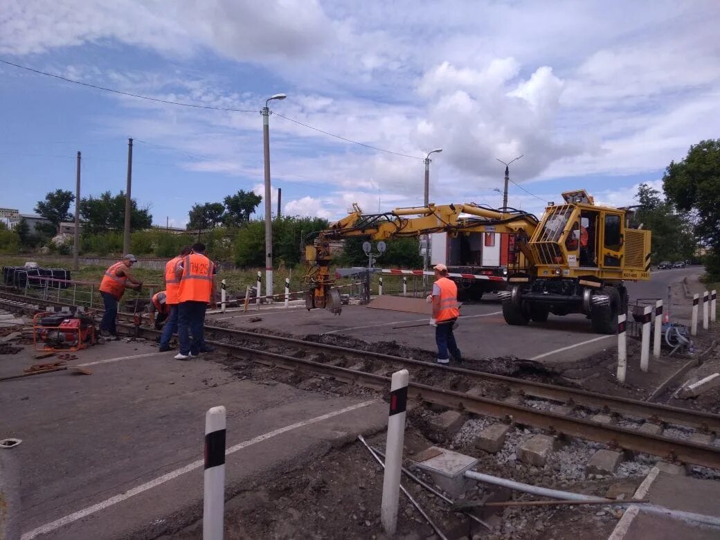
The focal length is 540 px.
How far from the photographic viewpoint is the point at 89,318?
9953mm

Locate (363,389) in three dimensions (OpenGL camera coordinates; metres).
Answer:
(0.05, -1.55, -7.06)

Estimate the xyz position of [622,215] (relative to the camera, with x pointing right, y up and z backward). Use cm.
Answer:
(633, 131, -1312)

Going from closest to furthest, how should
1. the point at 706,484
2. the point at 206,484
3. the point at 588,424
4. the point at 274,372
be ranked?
the point at 206,484 < the point at 706,484 < the point at 588,424 < the point at 274,372

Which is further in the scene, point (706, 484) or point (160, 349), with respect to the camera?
point (160, 349)

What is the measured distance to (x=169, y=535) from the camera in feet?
10.8

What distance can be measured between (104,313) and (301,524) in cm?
874

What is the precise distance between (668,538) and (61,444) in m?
4.79

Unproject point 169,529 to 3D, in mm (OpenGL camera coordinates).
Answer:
(-1171, -1601, -3344)

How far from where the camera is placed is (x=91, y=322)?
978 cm

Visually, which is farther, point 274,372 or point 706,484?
point 274,372

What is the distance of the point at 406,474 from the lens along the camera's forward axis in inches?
173

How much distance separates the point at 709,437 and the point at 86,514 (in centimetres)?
565

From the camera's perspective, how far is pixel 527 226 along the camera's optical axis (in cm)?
1313

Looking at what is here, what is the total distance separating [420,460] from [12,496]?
304cm

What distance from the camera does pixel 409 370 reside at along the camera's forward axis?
26.7ft

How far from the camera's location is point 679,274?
5800 cm

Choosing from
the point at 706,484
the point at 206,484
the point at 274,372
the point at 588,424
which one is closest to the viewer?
the point at 206,484

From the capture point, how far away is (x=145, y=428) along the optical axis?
17.3 feet

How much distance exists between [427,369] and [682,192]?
111 ft

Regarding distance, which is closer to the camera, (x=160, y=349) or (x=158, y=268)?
(x=160, y=349)

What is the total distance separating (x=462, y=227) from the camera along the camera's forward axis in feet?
36.8

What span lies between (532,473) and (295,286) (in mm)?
22907
